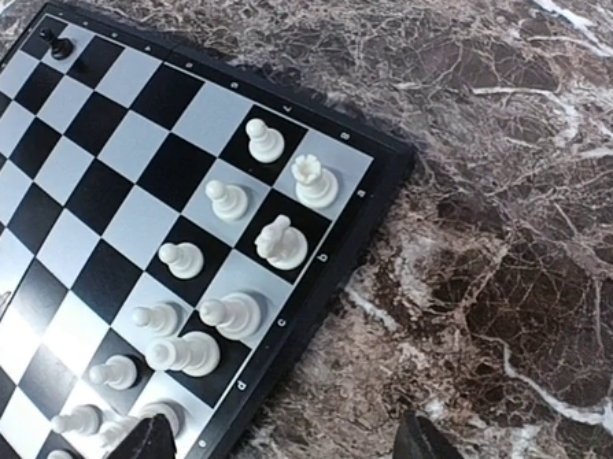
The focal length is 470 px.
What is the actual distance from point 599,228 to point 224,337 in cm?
17.6

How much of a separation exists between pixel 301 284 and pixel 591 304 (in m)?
0.131

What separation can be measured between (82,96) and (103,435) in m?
0.184

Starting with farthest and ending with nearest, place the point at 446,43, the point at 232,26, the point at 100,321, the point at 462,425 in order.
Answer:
the point at 232,26 > the point at 446,43 > the point at 100,321 > the point at 462,425

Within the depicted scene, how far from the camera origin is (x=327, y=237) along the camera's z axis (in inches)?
7.72

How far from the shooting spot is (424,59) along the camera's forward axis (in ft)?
0.742

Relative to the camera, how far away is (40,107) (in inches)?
9.79

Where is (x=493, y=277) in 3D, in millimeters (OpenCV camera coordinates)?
(82, 22, 195)

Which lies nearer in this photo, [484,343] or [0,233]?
[484,343]

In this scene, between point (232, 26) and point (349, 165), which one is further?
point (232, 26)

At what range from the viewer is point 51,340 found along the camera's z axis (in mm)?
208

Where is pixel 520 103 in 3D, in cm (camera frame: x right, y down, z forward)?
(10.6, -6.1, 21.1)

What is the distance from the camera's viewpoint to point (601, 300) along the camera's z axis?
0.182m

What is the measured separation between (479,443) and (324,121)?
0.519 ft

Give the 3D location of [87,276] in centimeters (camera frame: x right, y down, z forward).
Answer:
(-10.7, 2.4, 21.3)

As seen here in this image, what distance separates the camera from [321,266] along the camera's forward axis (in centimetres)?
19.4

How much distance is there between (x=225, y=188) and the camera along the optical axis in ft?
0.623

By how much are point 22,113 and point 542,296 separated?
0.306 metres

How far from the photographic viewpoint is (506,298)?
191mm

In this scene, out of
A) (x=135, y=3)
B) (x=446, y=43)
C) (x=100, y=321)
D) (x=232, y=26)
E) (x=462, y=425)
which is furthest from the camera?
(x=135, y=3)

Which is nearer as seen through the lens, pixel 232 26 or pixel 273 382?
pixel 273 382

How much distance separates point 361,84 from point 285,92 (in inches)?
1.59

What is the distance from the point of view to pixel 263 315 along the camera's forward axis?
19.3cm
